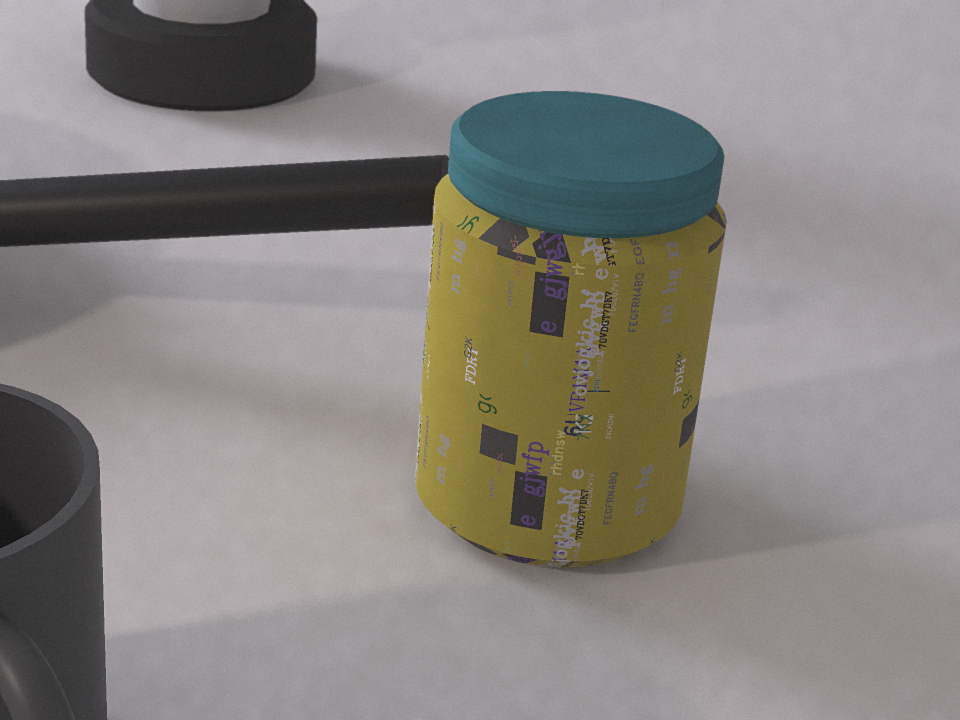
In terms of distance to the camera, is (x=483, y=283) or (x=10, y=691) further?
(x=483, y=283)

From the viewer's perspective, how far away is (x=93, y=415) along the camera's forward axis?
0.525 meters

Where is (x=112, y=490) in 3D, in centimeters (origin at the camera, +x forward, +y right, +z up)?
(48.8, -10.5, -3.7)

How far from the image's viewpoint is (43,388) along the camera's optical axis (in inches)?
21.15

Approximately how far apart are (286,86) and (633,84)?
18.0cm

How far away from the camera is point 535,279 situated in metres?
0.426

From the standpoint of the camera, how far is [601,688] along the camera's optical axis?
0.425 metres

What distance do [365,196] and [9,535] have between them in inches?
7.13

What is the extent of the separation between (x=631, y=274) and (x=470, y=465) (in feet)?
0.236

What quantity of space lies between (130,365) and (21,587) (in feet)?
0.773

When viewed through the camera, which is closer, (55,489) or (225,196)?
(55,489)

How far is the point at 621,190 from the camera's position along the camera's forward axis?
0.418 m

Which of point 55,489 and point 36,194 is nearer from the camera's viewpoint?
point 55,489

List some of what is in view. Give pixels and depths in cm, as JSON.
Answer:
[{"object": "jar", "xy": [567, 324], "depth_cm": 43.0}]

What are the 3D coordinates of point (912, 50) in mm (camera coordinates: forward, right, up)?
(946, 239, 171)

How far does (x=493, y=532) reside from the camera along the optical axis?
0.463 metres

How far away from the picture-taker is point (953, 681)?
439 mm

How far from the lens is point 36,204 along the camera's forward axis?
549 millimetres
